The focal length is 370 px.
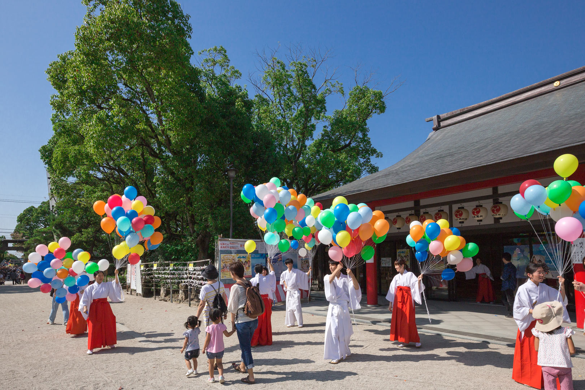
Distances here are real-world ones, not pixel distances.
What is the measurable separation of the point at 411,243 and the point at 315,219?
1787mm

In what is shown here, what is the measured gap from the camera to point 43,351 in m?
6.63

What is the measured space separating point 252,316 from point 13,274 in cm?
3555

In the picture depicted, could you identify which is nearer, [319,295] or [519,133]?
[519,133]

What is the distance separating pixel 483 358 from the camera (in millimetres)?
5559

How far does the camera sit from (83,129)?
1355 cm

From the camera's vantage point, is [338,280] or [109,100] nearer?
[338,280]

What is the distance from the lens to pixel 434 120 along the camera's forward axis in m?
14.9

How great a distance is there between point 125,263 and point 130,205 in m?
1.20

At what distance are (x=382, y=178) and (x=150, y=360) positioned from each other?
738 centimetres

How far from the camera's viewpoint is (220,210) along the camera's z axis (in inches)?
568

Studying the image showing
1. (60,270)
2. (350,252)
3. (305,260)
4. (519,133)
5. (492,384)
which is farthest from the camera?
(305,260)

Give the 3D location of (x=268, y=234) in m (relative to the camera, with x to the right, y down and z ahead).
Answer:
(-0.46, 0.75, 6.93)

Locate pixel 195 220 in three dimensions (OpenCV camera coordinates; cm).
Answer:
(-428, 114, 1628)

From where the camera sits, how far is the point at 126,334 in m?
8.12

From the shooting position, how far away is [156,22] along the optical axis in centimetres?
1370

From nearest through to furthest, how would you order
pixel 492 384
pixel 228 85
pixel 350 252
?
1. pixel 492 384
2. pixel 350 252
3. pixel 228 85

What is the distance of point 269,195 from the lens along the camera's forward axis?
6.55m

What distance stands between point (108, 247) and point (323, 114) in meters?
15.6

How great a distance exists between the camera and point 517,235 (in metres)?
10.1

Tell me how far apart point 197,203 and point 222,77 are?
7096 millimetres

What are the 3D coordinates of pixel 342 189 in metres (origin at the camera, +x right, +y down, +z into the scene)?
(1.63, -0.17, 11.88)
